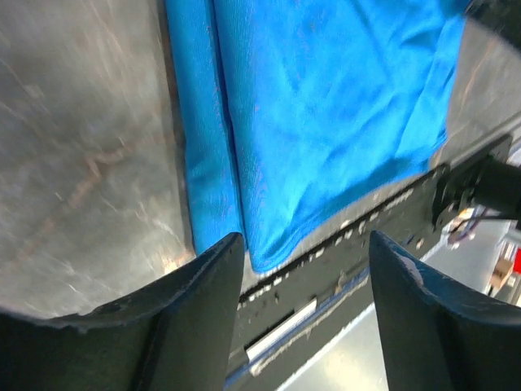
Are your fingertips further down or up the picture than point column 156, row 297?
Up
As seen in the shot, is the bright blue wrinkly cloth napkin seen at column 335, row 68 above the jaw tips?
Yes
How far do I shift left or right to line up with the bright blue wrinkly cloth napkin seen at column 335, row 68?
0.018 meters right
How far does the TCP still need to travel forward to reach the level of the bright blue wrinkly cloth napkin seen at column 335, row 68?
About 0.103 meters
